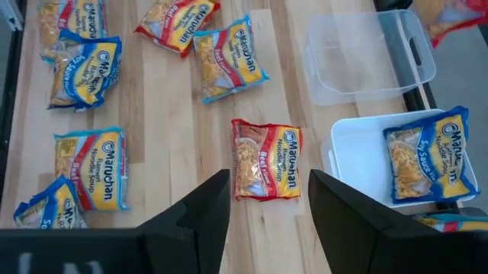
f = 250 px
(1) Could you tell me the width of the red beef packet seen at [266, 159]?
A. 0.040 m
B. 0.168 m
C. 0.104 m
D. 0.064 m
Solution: C. 0.104 m
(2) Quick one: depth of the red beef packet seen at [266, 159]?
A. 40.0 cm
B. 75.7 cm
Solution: A. 40.0 cm
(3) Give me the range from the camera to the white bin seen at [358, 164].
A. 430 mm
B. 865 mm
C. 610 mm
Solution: A. 430 mm
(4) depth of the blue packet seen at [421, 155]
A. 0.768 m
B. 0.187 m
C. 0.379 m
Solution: C. 0.379 m
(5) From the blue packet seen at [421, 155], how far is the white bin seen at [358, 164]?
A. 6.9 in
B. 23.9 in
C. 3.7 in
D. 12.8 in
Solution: C. 3.7 in
